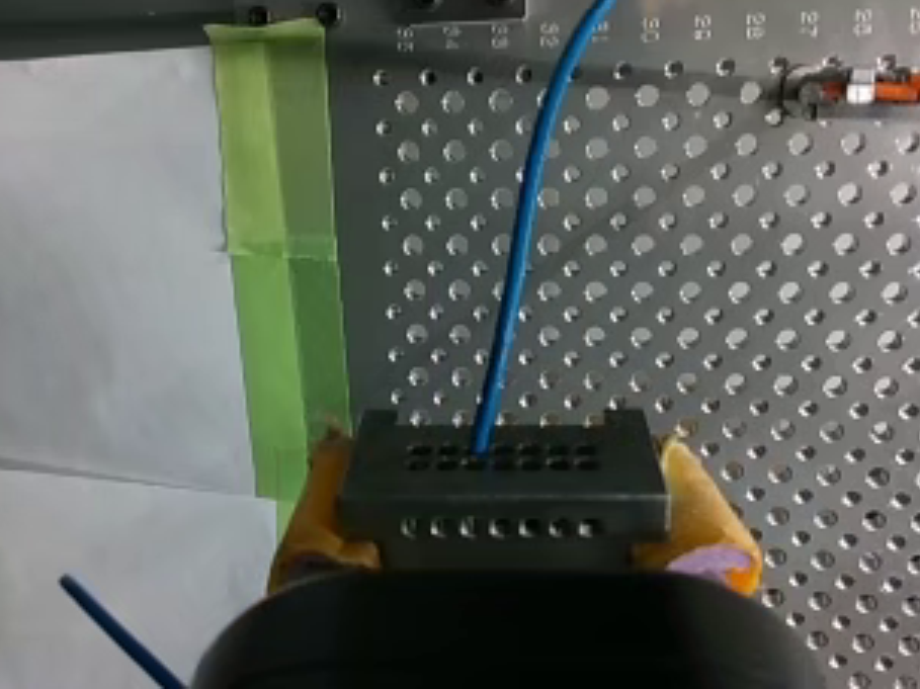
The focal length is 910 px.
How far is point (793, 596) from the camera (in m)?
0.41
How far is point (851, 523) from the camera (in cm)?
40.1
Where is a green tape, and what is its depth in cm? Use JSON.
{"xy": [271, 59], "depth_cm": 38.9}
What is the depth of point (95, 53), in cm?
40.4
